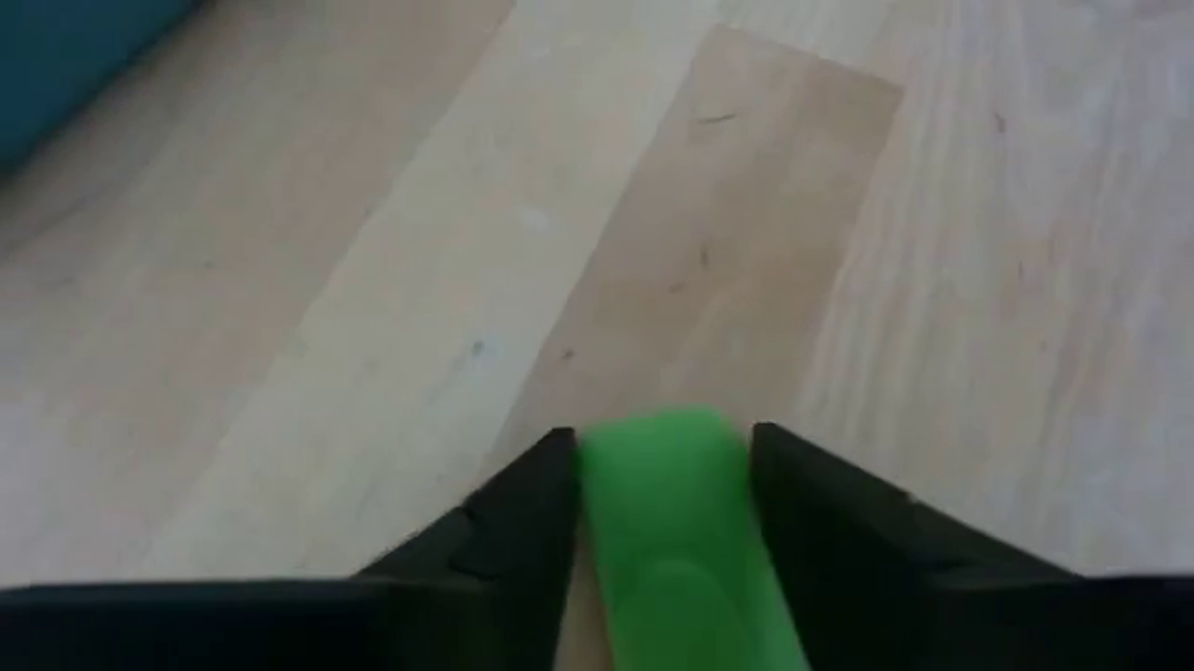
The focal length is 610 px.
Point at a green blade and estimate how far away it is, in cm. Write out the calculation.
Pixel: (698, 617)
Endpoints: (598, 567), (759, 535)
Size in pixels = sqrt((759 - 598)^2 + (567 - 535)^2) = 164 px
Real size ≈ 2.5 cm
Distance = focal length * real size / size in pixels = 610 * 2.5 / 164 = 9.3 cm
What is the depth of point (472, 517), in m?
0.070
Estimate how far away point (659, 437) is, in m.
0.095
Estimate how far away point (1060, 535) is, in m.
0.094
